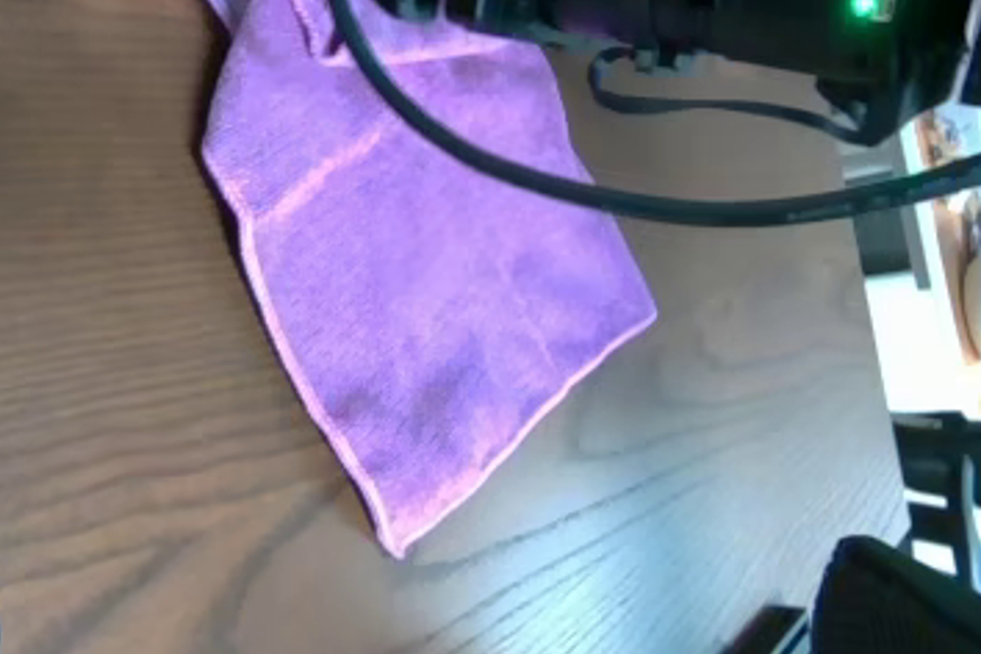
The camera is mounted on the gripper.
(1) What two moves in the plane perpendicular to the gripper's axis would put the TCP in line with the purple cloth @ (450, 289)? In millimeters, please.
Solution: 30 millimeters right, 121 millimeters down
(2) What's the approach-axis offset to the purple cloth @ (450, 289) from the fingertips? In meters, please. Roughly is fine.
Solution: approx. 0.30 meters
